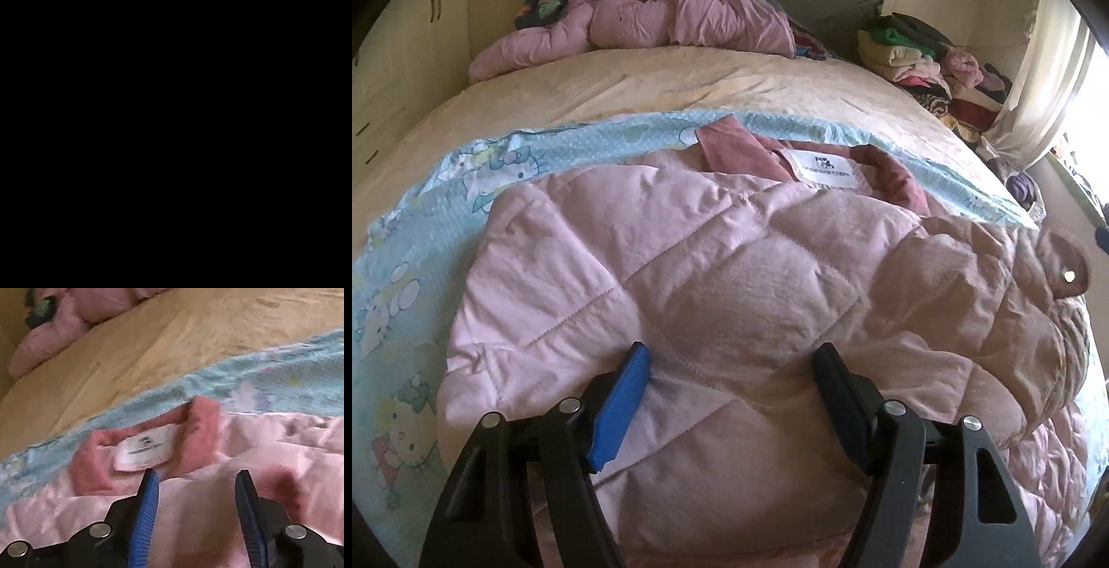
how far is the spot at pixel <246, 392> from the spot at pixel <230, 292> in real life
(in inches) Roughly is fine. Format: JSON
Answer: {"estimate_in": 20}
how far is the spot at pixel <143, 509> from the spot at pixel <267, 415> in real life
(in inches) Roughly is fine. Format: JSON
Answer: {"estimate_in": 10}
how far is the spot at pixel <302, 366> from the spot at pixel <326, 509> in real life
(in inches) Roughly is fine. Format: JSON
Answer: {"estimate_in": 10}
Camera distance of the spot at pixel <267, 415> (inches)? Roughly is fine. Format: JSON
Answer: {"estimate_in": 12}
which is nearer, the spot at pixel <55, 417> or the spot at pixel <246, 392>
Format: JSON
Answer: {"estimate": "spot at pixel <246, 392>"}
